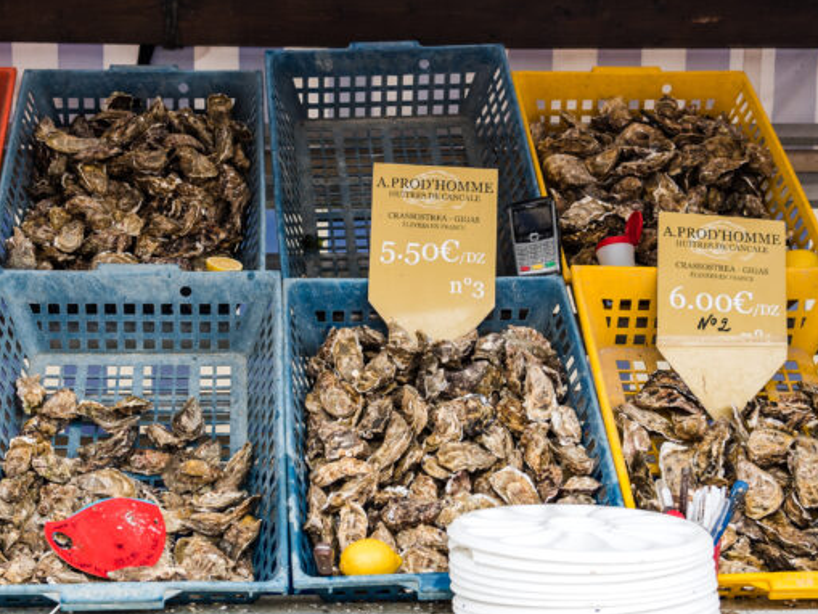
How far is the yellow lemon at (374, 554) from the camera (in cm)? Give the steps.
Endpoints: (339, 561), (401, 559)
Physical span ≈ 12.0 cm
Span in the image = √((401 - 339)² + (561 - 559)²) = 62 px
Focal length ≈ 1070 px
Depth = focal length · physical span / span in the image = 1070 · 12.0 / 62 = 207.1 cm
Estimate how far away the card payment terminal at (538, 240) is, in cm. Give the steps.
Endpoints: (532, 198), (539, 275)
Physical span ≈ 19.1 cm
Span in the image = √((539 - 532)² + (275 - 198)²) = 77 px
Depth = focal length · physical span / span in the image = 1070 · 19.1 / 77 = 265.4 cm
